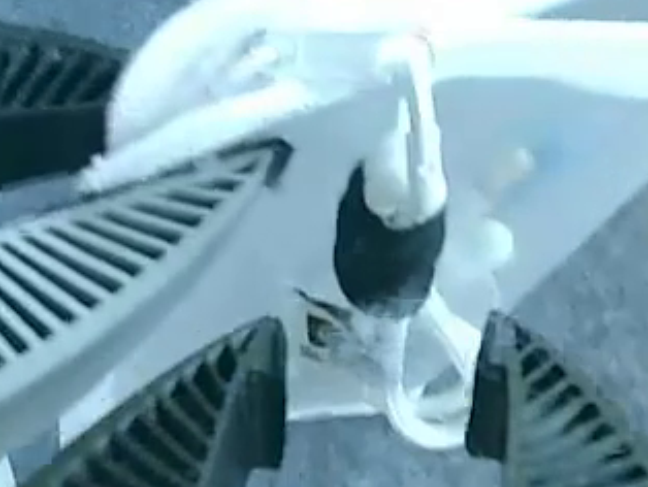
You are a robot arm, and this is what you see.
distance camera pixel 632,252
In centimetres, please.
Around 36.1 cm
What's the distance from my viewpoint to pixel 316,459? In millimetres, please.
Around 330 mm
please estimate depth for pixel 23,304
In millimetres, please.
Around 126 mm
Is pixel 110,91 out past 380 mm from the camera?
Nope
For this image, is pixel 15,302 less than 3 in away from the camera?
Nope
